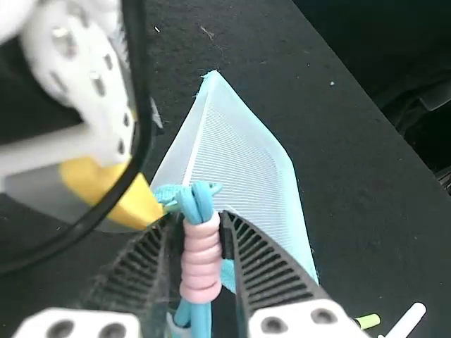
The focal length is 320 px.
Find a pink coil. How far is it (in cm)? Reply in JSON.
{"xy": [201, 257], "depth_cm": 11.4}
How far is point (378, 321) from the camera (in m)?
0.29
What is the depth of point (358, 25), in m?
0.60
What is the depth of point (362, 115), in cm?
41.3
